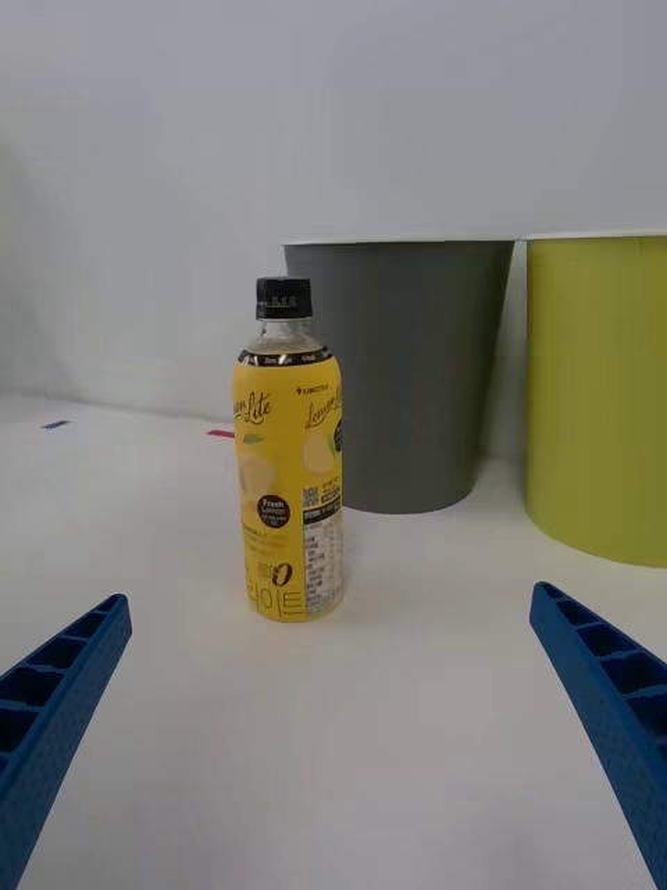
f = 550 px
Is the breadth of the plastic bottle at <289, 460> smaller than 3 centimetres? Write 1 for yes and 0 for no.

0

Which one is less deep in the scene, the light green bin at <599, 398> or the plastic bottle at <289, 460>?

The plastic bottle.

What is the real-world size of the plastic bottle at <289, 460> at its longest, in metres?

Looks like 0.205 metres.

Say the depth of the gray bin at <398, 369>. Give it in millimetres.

I'd estimate 424 millimetres.

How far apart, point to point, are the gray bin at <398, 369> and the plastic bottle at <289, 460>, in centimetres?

They're about 15.9 centimetres apart.

